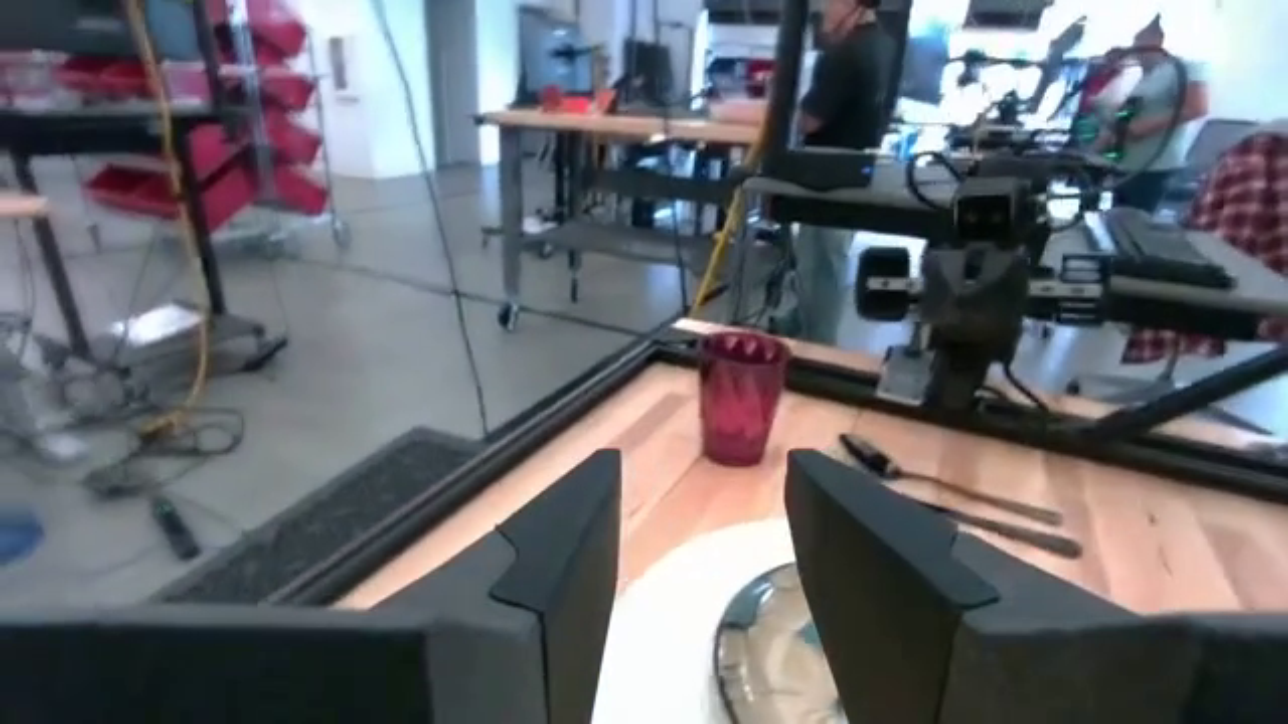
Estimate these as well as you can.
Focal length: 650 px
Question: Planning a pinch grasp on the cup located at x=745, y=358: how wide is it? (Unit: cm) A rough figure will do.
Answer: roughly 7cm

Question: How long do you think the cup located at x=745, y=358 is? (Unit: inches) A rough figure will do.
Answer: Estimated 5in.

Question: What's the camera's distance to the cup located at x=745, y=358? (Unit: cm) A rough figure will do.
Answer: The cup located at x=745, y=358 sits about 65cm away.

